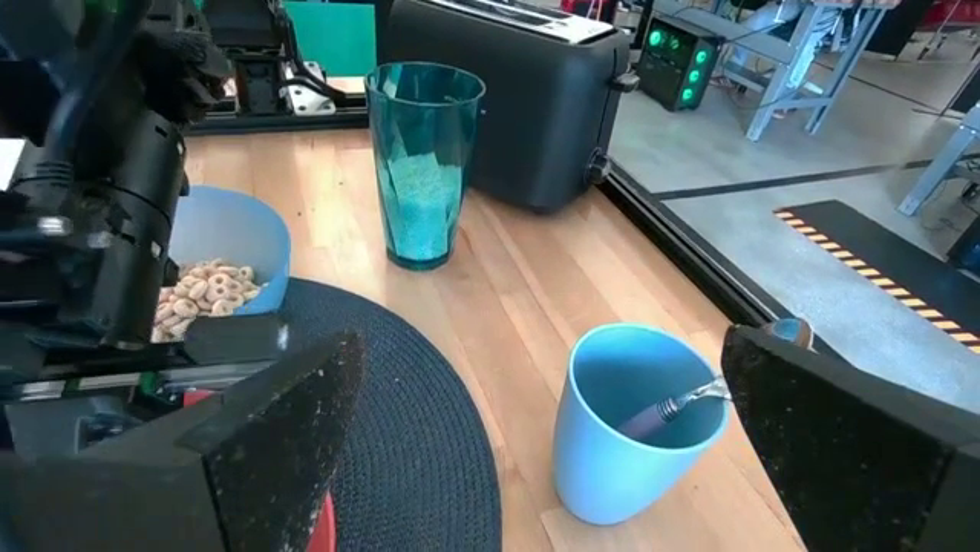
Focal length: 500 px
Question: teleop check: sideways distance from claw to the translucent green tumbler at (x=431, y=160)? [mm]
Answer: 54 mm left

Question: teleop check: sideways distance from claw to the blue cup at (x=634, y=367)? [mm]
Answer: 72 mm right

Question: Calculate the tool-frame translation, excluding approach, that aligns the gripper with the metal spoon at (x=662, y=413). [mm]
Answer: 78 mm right, then 100 mm down

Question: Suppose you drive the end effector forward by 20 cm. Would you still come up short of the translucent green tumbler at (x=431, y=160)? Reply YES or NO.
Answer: YES

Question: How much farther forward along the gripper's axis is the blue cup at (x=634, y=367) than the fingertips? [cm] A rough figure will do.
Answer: ~15 cm

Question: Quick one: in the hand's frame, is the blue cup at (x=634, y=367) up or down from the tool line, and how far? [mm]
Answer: 93 mm down

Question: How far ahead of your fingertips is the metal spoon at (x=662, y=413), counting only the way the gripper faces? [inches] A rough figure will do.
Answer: ~5 in

